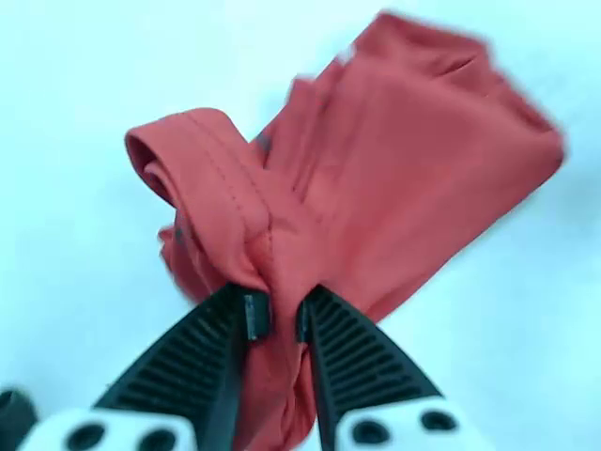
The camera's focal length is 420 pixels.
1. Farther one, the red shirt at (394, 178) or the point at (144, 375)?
The red shirt at (394, 178)
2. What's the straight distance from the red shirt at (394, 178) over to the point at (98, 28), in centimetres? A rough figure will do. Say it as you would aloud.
Eighteen centimetres
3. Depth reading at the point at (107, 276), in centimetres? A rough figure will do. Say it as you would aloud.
Twenty-five centimetres
